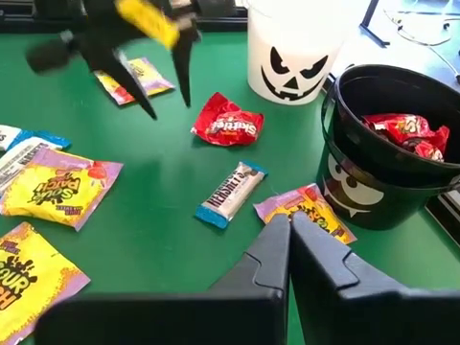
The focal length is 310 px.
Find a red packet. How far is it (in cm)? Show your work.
Position in the image: (228, 126)
Edges: (201, 111), (256, 138)
Size in the image = √((256 - 201)² + (138 - 111)²) = 61 px
True size ≈ 7.7 cm
Distance = focal length × true size / size in the image = 310 × 7.7 / 61 = 39.1 cm
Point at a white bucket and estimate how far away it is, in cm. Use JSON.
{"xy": [298, 28], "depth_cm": 35.6}
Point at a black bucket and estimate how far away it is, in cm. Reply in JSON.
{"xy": [377, 89], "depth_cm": 33.5}
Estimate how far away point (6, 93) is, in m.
0.360
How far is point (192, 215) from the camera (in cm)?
29.5
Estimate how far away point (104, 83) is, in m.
0.394
